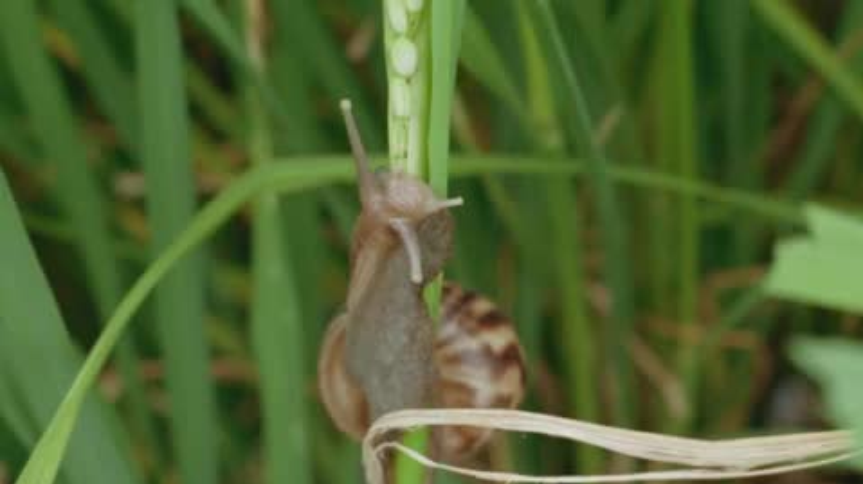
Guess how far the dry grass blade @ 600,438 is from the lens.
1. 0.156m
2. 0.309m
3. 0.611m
2
